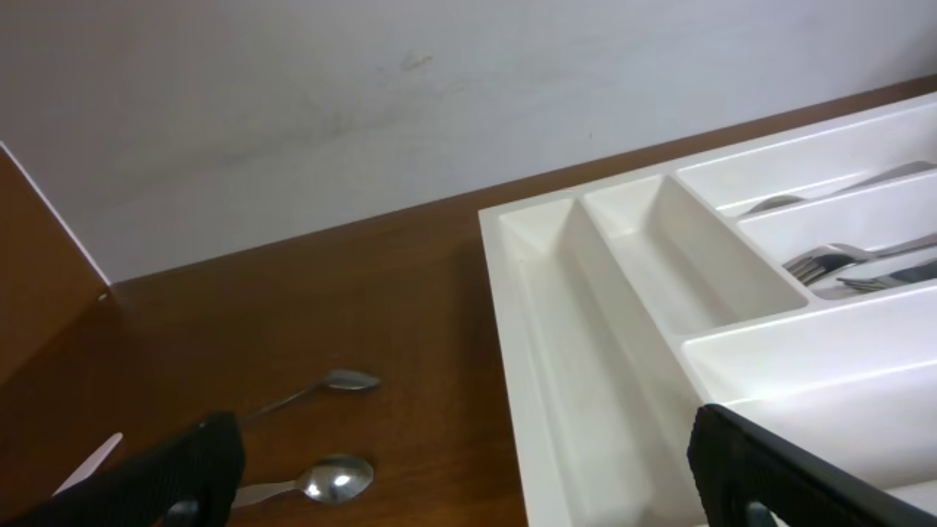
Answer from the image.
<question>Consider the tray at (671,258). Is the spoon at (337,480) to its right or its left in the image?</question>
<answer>Left</answer>
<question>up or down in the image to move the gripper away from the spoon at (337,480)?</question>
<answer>Up</answer>
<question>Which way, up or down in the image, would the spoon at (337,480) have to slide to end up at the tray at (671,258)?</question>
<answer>Up</answer>
